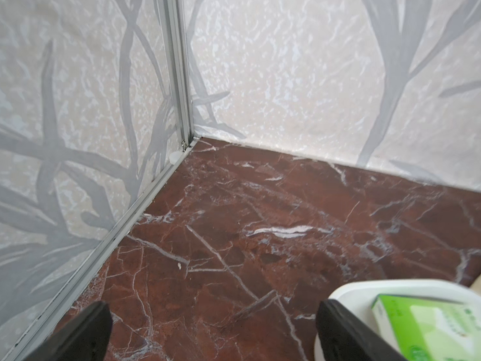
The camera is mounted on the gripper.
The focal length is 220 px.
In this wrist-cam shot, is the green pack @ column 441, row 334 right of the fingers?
Yes.

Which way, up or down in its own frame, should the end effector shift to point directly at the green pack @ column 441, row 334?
Down.

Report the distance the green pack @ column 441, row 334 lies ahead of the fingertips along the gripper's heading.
Roughly 1.7 inches.

